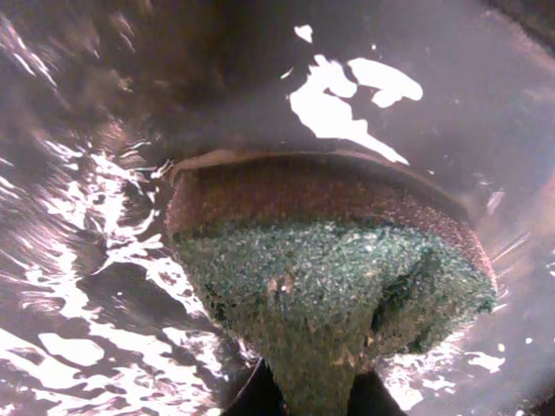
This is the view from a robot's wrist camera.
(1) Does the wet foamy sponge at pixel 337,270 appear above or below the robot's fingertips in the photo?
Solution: above
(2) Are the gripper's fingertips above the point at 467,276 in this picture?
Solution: no
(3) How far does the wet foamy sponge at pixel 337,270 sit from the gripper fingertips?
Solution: 3.8 centimeters
